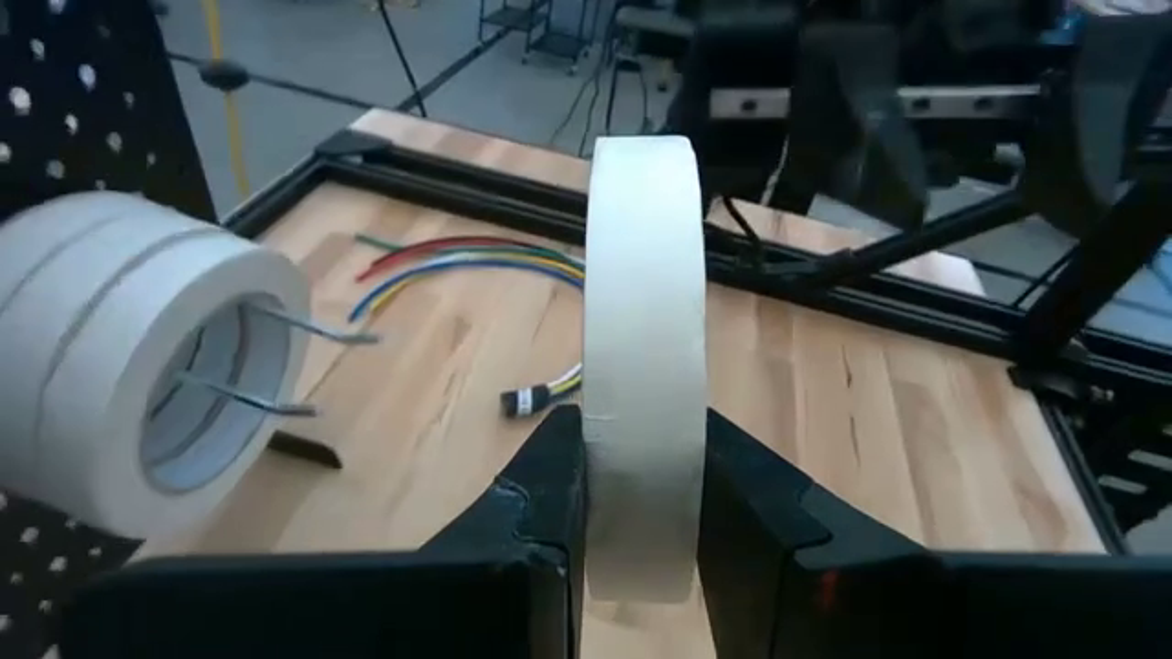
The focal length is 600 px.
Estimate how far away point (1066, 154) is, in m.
0.167
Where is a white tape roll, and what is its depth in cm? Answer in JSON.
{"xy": [645, 374], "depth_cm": 8.8}
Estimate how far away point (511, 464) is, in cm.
8.1
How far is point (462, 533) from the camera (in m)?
0.063
